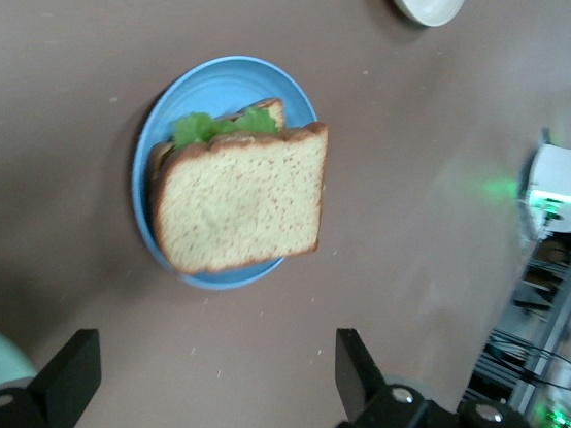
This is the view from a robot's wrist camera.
* **nearer jaws the blue plate at x=219, y=88 vs the sandwich:** The sandwich
